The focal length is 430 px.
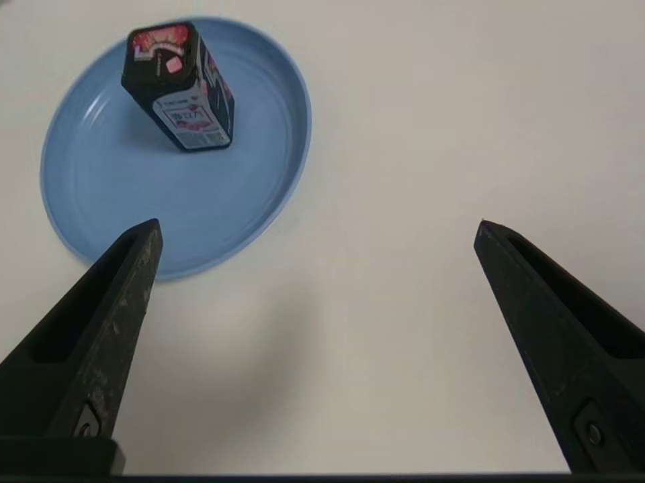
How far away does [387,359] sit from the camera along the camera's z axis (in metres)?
0.255

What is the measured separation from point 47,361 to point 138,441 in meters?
0.225

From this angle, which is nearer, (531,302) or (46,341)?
(46,341)

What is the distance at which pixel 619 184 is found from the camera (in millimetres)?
265

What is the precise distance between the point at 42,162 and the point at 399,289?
0.860 feet

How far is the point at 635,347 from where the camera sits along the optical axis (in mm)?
84

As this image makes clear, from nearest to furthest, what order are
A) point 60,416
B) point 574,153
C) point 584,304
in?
point 60,416 → point 584,304 → point 574,153

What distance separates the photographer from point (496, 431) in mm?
238

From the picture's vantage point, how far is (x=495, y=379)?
0.245m

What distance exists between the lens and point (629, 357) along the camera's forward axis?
0.085 metres

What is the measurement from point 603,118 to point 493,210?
0.087m

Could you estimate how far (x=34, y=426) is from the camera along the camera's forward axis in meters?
0.059

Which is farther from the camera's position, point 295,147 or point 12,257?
point 12,257

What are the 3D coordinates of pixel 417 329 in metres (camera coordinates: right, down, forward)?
(0.054, 0.051, 0.257)

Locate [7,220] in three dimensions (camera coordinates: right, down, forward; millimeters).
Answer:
(-249, -17, 319)

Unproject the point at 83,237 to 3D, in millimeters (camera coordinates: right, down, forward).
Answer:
(-165, -3, 284)

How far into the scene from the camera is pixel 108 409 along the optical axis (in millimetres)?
80

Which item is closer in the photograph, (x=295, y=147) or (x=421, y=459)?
(x=421, y=459)

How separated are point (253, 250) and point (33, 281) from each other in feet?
0.560

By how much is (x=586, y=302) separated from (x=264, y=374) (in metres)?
0.202

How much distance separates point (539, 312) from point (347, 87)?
0.804 feet

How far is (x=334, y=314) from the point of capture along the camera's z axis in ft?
0.872

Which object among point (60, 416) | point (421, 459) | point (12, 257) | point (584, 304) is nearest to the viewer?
point (60, 416)
